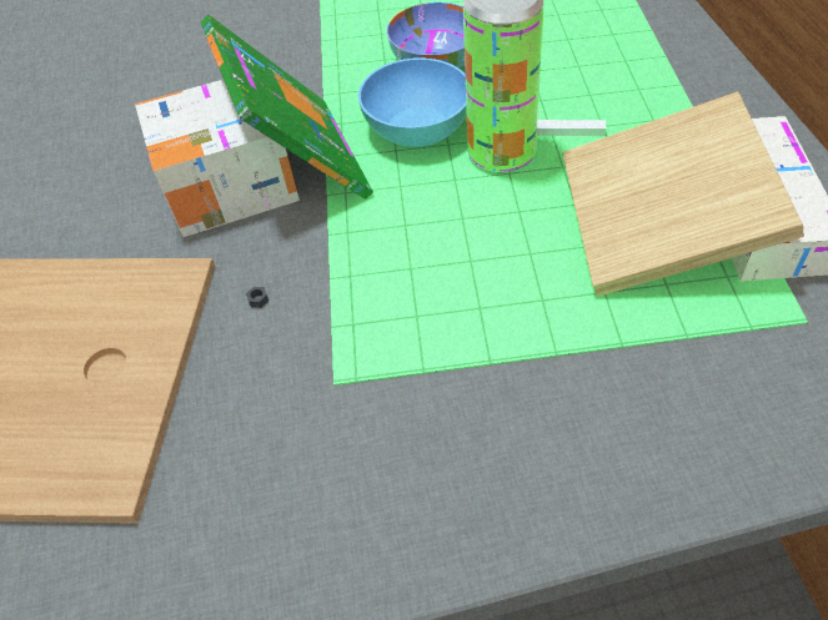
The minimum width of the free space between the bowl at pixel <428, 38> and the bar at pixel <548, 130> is 0.081m.
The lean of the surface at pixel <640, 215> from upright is 70 deg.
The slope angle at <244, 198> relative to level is 90 deg.
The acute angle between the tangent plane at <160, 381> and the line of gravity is 90 deg.
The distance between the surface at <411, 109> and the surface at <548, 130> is 0.117m.
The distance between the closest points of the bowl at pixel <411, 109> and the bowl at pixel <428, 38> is 0.005m.
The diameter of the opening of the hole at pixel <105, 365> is 0.026m.
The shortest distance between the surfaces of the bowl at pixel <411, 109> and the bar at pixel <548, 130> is 0.048m.
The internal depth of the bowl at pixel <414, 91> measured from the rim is 0.034m.
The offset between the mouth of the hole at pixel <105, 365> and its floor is 0.005m.
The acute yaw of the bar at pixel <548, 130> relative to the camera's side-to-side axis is 6 deg.
